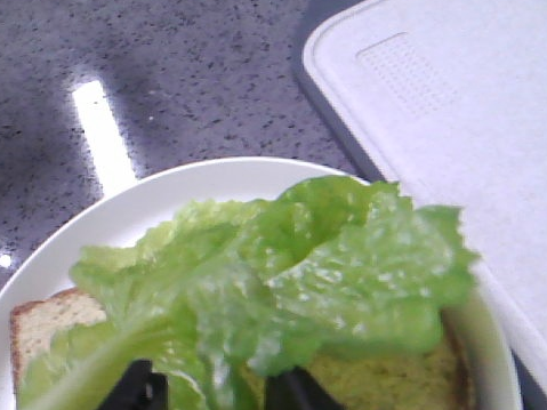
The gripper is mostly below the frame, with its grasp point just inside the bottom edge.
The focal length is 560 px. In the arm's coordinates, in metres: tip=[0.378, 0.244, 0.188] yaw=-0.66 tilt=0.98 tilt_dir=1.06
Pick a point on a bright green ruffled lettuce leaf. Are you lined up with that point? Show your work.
Bright green ruffled lettuce leaf: at (297, 280)
Where the gripper would land, going straight down: (216, 398)
Error right in the image ≈ 0.019 m
Error up in the image ≈ 0.024 m
Image right, in the arm's axes = (cos(yaw), sin(yaw)) = (cos(-0.66), sin(-0.66)) = (0.790, -0.613)
Image up, in the arm's axes = (-sin(yaw), cos(yaw)) = (0.613, 0.790)
Move = error right × image right + error up × image up = 0.019 × (0.790, -0.613) + 0.024 × (0.613, 0.790) = (0.030, 0.007) m
New position = tip + move = (0.378, 0.244) + (0.030, 0.007) = (0.408, 0.251) m
Length of the move = √(0.030² + 0.007²) = 0.031 m
Lined up (within 0.02 m)? 0.031 ≥ 0.02, so no
